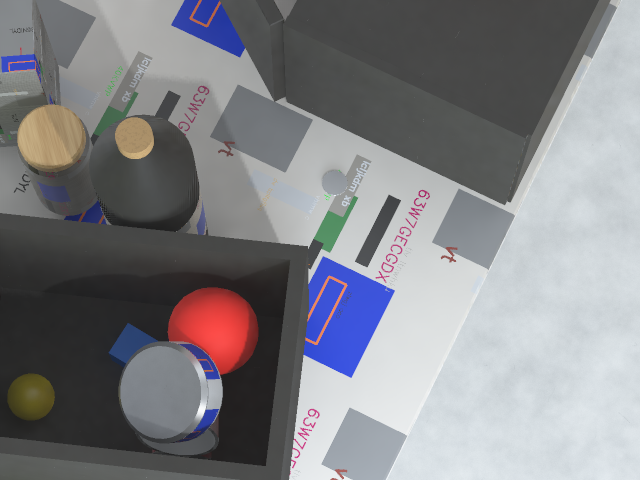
Operator: What's the as-the-crow-flies distance from the bottle at (147, 176) to the can at (170, 391), in metres? Use a full sentence.
Robot: The distance from the bottle at (147, 176) to the can at (170, 391) is 0.18 m.
Operator: What distance is the bottle at (147, 176) from the camera at, in metres? Use a full sentence.
Robot: From the lens, the bottle at (147, 176) is about 1.70 m away.
Operator: Check: the jar at (57, 159) nearer than 1 m to camera?
Robot: no
